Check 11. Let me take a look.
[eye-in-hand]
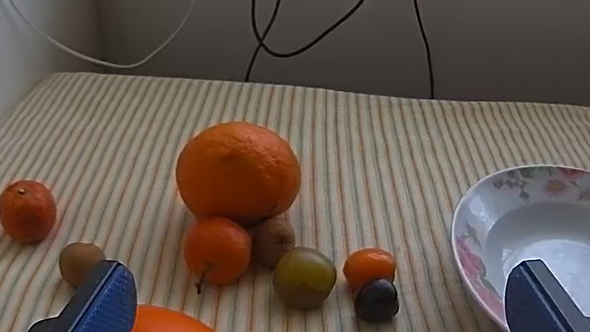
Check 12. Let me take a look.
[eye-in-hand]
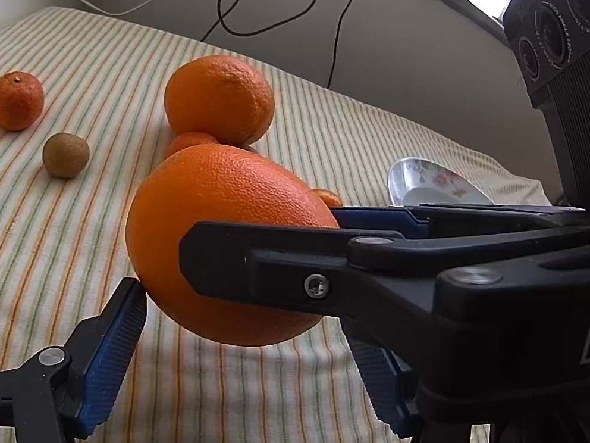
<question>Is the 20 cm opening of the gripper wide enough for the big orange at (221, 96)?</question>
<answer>yes</answer>
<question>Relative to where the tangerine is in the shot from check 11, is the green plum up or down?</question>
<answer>down</answer>
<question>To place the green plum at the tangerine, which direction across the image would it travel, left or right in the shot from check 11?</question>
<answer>left</answer>
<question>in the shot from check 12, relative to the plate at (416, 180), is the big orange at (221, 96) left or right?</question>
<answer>left</answer>
